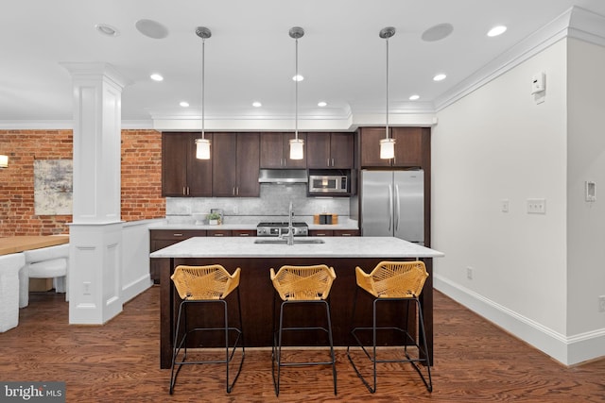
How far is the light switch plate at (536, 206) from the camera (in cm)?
261.0
